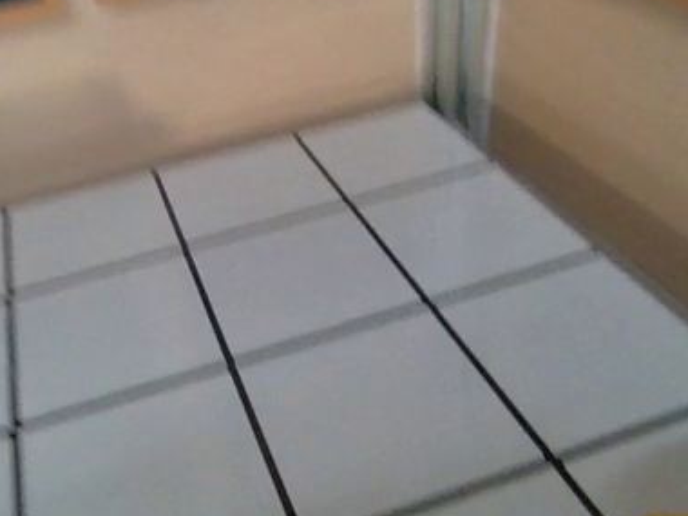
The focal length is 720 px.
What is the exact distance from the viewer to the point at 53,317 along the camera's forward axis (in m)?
0.354

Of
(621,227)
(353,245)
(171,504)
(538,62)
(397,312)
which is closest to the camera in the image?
(171,504)

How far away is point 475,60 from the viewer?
531 mm

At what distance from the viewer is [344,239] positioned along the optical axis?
1.299 feet

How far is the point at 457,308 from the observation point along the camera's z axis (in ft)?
1.139

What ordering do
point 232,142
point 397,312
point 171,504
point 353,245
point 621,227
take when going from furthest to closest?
point 232,142 → point 621,227 → point 353,245 → point 397,312 → point 171,504

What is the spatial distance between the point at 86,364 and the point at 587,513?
221mm

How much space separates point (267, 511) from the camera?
260 mm

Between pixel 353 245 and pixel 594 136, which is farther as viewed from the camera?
pixel 594 136

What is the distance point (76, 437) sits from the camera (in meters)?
0.291

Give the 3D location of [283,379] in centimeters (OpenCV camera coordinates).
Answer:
(-2.7, 5.4, 31.4)

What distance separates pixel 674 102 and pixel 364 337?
20.0 cm

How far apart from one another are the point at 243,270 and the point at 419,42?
0.257m

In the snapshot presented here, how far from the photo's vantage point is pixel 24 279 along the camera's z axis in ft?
1.248

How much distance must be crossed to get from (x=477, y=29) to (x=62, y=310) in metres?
0.341

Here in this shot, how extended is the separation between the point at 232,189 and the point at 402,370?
184 millimetres

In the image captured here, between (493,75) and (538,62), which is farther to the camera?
(493,75)

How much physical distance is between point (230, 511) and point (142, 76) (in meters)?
0.317

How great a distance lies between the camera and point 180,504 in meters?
0.263

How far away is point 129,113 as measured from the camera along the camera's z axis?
48.0 cm

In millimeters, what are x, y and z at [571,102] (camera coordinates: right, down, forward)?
(137, -94, 460)

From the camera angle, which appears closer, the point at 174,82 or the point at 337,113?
the point at 174,82

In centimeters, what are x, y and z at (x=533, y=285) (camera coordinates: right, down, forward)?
(9.0, 1.4, 35.8)
